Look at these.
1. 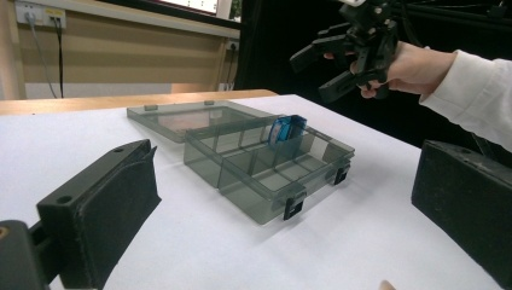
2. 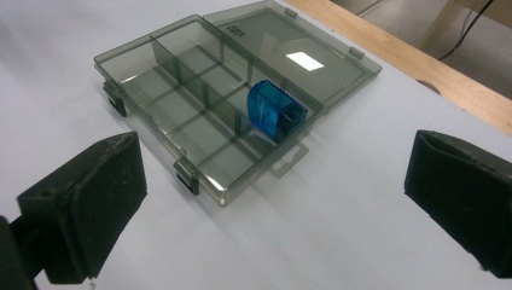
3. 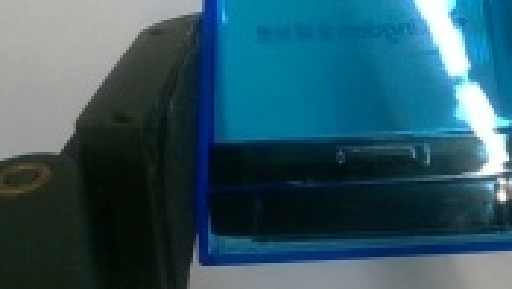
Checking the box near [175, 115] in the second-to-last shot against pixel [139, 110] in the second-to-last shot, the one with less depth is pixel [139, 110] in the second-to-last shot.
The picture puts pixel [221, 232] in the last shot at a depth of eighty-seven millimetres.
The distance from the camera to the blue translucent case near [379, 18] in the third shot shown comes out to eighty-six millimetres.
